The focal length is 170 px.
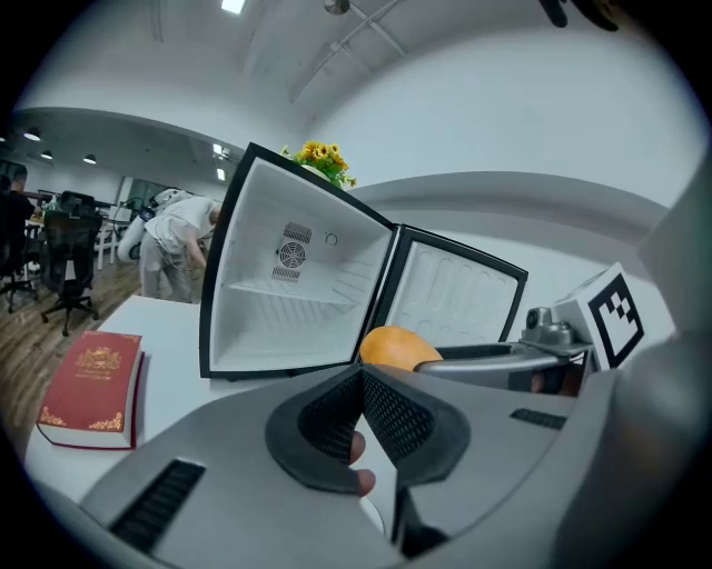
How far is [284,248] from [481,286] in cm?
58.7

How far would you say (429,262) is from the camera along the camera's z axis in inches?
17.13

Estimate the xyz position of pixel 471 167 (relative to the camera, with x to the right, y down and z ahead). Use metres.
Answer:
(0.354, -0.364, 0.405)

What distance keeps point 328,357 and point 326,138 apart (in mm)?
1894

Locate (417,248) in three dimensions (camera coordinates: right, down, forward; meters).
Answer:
(0.162, -0.095, 0.436)

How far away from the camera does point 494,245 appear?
0.47 m

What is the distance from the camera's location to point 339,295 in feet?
1.90

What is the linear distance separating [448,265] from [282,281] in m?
0.50

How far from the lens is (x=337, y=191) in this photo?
0.34 metres

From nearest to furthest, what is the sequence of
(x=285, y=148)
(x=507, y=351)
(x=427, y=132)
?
(x=507, y=351) < (x=285, y=148) < (x=427, y=132)

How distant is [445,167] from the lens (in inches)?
18.55

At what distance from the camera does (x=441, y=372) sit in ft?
0.33

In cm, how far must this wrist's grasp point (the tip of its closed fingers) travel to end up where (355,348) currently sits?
41.7

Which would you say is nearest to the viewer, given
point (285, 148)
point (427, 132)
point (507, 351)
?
point (507, 351)

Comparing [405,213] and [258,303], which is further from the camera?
[405,213]

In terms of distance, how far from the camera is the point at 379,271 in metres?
0.48

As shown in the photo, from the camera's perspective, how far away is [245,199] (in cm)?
24.6

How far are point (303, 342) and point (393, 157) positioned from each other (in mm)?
863

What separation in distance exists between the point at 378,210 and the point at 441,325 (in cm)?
70.8

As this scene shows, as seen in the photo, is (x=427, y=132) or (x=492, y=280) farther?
(x=427, y=132)

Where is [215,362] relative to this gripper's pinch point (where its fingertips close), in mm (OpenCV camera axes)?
(-300, 110, 153)

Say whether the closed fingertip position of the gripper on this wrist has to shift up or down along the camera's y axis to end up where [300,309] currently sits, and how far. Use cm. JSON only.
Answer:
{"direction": "down", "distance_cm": 4.2}

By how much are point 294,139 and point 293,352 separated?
2806 mm

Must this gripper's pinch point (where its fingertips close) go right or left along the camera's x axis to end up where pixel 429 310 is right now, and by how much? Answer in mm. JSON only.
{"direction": "right", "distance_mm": 190}

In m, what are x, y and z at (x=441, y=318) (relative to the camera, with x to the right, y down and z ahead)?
(0.231, 0.099, 0.435)

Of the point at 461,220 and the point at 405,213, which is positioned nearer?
the point at 461,220

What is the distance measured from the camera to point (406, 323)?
0.45 m
